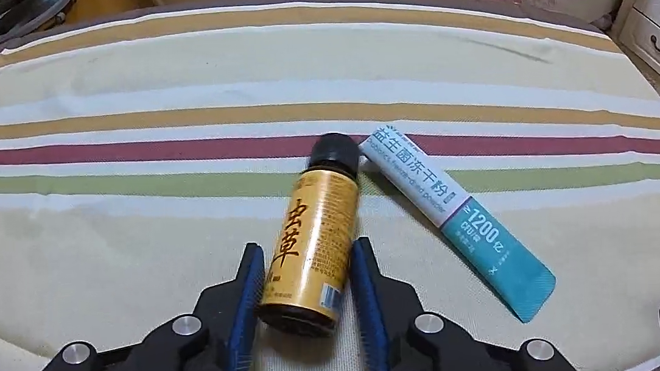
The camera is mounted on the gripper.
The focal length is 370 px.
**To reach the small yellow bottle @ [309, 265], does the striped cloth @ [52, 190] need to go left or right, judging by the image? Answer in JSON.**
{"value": "right"}

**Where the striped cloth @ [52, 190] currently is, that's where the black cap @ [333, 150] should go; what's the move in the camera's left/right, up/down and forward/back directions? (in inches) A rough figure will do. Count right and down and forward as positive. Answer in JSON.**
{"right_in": -5, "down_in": 1, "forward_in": 0}

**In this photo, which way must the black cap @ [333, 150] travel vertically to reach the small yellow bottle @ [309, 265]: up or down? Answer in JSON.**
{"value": "down"}

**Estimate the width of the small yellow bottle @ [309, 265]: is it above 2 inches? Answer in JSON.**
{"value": false}

